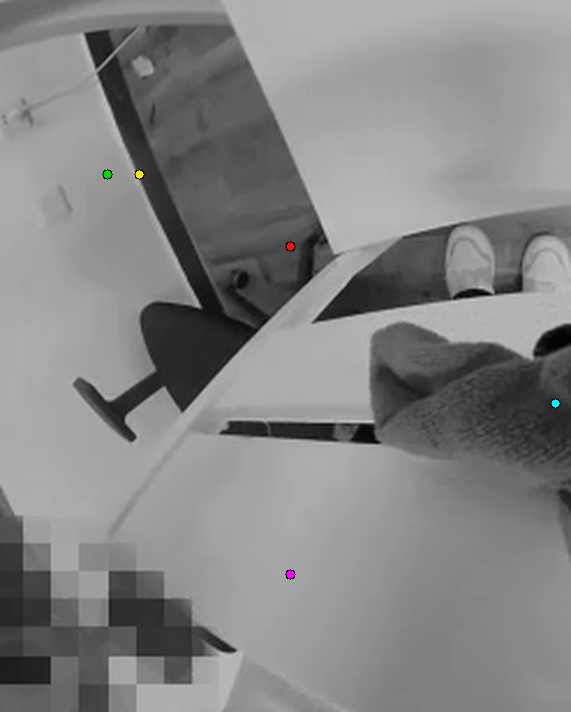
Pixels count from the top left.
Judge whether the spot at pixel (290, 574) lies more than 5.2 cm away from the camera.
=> Yes.
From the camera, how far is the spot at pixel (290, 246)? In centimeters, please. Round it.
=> 110
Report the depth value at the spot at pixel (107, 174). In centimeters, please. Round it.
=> 109
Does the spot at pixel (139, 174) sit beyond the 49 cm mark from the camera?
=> Yes.
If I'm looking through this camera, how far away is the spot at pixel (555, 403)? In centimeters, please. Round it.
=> 7
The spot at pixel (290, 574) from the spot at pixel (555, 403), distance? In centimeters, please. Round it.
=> 11
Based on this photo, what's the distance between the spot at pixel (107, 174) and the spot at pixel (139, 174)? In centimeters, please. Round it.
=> 11
